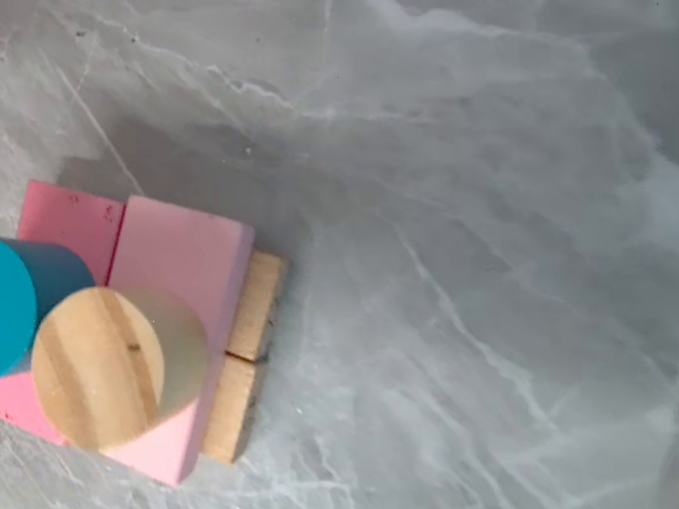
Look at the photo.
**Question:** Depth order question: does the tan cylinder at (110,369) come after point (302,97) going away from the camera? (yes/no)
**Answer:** no

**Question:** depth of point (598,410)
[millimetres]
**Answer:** About 175 mm from the camera.

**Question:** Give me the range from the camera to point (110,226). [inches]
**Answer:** Depth: 6.2 in.

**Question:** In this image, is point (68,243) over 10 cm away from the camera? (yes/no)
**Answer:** yes

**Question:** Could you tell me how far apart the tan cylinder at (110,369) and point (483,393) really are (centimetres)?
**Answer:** About 9.0 cm.

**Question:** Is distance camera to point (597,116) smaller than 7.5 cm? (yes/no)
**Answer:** no

